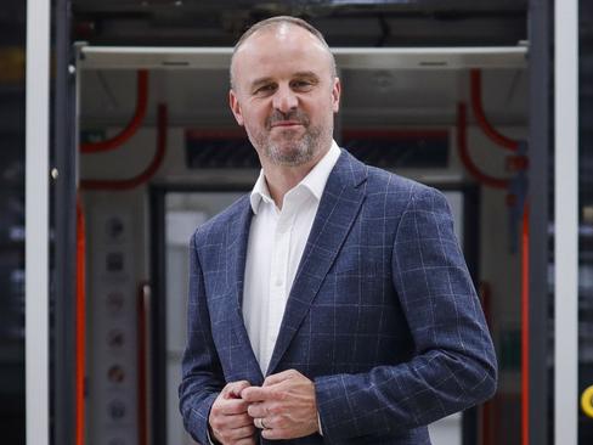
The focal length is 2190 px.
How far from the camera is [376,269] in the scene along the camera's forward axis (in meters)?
3.25

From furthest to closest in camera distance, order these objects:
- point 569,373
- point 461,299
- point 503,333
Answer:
point 503,333 > point 569,373 > point 461,299

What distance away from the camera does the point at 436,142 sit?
11.2 meters

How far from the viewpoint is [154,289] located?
11.4 m

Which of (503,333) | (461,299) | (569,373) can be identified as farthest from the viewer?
(503,333)

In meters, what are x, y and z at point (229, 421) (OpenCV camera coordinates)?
(-0.10, 0.29, 3.24)

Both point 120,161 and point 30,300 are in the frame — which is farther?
point 120,161

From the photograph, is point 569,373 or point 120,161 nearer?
point 569,373

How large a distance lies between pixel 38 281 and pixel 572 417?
155cm

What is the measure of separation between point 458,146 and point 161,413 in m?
2.09

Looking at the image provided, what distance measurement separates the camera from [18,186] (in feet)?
20.6

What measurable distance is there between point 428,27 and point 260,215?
3.54 metres

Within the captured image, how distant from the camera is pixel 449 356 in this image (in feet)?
10.3

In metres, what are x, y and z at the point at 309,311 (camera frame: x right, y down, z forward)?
(0.02, 0.13, 3.24)

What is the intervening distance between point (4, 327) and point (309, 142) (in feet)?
10.3

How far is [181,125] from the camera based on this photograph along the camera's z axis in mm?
11307

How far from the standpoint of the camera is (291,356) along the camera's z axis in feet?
10.7

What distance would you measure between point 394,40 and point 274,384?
12.9 feet

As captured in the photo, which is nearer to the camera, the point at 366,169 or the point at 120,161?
the point at 366,169

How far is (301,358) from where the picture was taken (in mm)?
3245

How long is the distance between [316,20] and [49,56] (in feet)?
3.10

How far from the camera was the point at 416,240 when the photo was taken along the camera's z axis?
3232 millimetres

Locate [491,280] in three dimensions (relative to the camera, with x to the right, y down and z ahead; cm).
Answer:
(101, 30, 1134)
